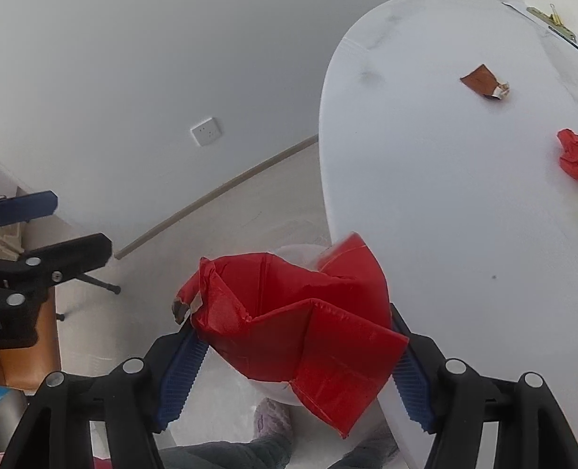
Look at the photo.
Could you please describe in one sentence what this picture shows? A black gripper holds a crumpled red piece of what looks like paper beside a white table with small brown and red scraps on it, above a grey floor with a person's feet partly in view.
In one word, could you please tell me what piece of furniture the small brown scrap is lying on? Table
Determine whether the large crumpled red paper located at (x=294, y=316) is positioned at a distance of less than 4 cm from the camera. no
